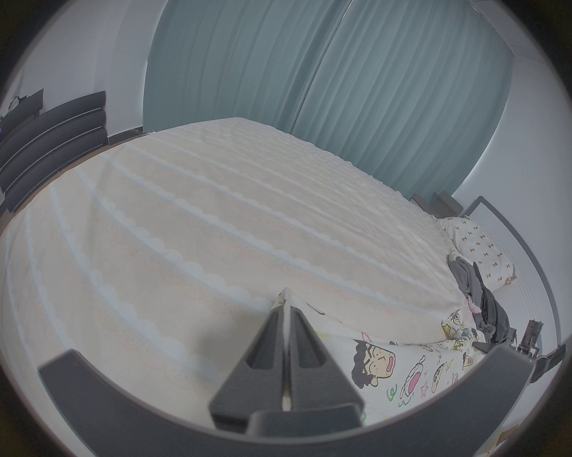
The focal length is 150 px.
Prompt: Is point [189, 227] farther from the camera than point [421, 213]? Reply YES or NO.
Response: NO

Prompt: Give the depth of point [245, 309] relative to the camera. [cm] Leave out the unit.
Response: 14.4

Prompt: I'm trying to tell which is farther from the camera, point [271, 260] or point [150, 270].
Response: point [271, 260]

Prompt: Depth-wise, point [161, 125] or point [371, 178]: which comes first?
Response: point [371, 178]

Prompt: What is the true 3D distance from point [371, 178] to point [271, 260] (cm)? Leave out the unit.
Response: 89.9

